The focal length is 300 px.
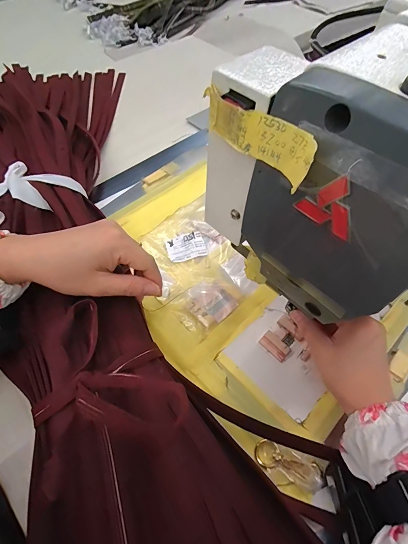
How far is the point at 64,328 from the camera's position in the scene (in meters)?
0.246

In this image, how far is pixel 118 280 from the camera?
26.5cm

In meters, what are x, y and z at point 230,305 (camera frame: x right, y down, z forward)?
(0.031, 0.039, 0.352)

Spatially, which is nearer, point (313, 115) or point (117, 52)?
point (313, 115)

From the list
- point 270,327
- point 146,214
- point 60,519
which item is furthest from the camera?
point 146,214

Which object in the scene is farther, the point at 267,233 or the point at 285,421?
the point at 285,421

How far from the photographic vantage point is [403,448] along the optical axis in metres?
0.200

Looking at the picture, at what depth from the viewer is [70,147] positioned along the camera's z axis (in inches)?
18.14

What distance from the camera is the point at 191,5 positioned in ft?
3.601

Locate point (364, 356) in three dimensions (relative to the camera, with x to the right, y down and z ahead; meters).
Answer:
(0.129, 0.068, 0.246)

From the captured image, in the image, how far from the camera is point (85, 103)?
63.2 centimetres

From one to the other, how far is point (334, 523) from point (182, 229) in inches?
13.38

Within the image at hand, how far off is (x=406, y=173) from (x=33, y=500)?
301mm

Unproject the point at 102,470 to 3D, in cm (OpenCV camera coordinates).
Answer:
(-6.6, 13.0, 20.0)

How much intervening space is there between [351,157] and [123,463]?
23.4 cm

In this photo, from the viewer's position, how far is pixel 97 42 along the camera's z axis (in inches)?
39.92

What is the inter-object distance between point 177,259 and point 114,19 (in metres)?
1.090

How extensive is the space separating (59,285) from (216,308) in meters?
0.169

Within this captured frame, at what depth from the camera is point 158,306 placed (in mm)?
345

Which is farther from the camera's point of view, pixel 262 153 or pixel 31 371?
pixel 31 371

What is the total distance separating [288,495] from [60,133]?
0.540m

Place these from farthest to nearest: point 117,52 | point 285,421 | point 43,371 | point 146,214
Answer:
point 117,52
point 146,214
point 285,421
point 43,371

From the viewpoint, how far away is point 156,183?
473 millimetres
